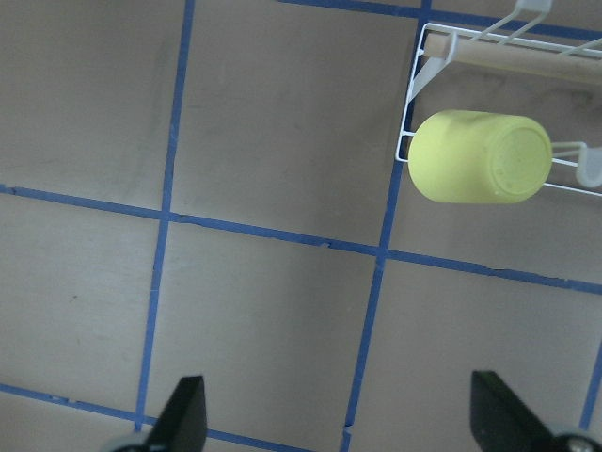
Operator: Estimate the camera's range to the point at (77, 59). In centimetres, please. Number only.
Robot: 47.0
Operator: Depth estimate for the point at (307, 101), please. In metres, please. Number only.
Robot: 0.450
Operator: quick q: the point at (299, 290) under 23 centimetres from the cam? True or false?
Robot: False
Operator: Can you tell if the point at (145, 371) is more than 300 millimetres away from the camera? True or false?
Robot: True
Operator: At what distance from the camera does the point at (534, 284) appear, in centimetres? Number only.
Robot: 44.8
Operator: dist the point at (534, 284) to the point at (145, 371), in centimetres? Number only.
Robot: 43.6
